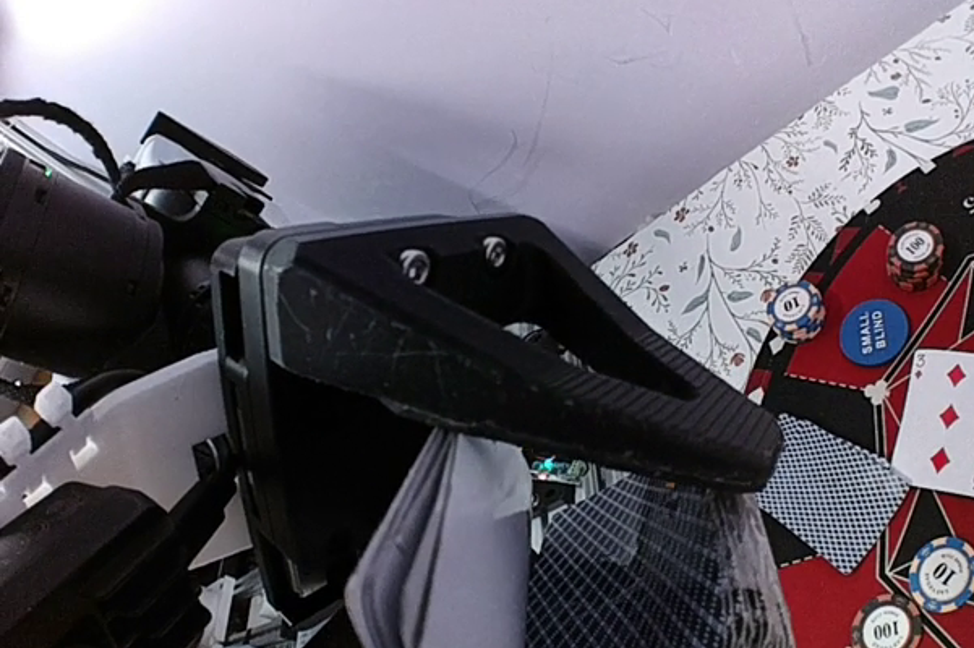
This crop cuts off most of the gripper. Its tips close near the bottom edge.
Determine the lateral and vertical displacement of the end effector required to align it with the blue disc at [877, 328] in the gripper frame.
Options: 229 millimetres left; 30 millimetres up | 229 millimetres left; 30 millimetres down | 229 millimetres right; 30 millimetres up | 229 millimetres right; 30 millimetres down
229 millimetres right; 30 millimetres down
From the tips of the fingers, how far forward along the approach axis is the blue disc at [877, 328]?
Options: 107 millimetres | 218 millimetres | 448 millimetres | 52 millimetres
218 millimetres
